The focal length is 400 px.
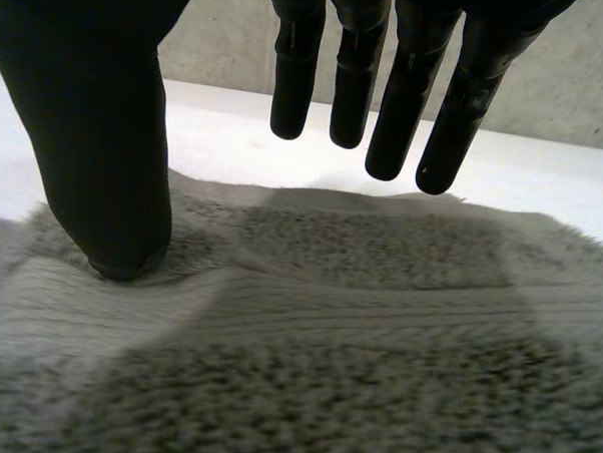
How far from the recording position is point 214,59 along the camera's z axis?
0.552 metres

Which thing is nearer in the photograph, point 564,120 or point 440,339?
point 440,339

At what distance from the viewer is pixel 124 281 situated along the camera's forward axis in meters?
0.122

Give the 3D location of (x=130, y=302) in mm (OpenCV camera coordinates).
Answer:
(-50, 22, 114)

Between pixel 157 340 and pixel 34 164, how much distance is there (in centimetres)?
17.1

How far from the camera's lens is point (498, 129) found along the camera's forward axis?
0.463 m

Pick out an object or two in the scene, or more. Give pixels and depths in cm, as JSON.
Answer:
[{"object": "towel", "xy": [326, 341], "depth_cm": 10.7}]

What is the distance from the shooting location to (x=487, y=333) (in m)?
0.116

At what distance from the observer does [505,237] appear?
0.587ft

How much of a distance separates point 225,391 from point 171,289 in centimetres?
4.3

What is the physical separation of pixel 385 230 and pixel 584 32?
1.291 feet

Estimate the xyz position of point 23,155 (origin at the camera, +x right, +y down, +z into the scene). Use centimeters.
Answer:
(-16.1, -4.1, 22.3)

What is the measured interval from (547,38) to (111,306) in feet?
1.596

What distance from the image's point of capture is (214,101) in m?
0.445

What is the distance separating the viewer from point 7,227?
0.501 ft

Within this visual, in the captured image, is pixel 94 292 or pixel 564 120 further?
pixel 564 120

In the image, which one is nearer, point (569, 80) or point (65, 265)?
point (65, 265)

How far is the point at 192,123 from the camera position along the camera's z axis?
33.3cm
